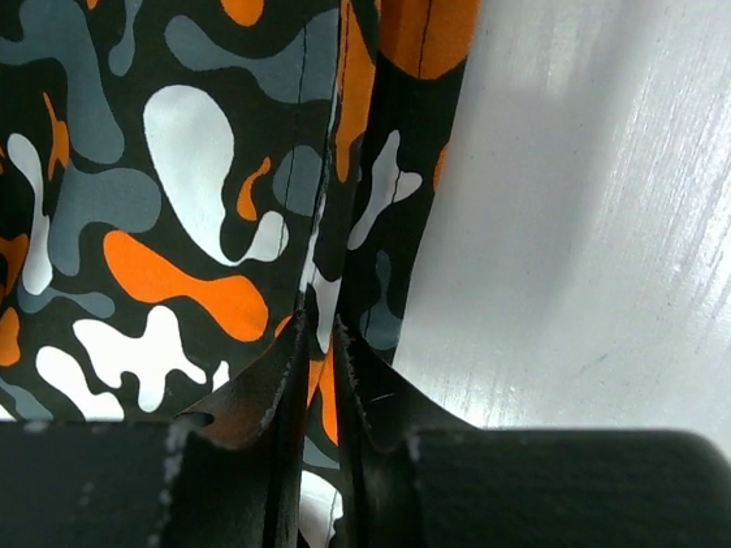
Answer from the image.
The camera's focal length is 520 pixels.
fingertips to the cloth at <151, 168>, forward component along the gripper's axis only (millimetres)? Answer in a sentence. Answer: The approach depth from the fingertips to the cloth at <151, 168> is about 65 millimetres.
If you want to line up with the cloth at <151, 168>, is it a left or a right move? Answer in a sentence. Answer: To grasp the cloth at <151, 168>, the jaws have to slide left.
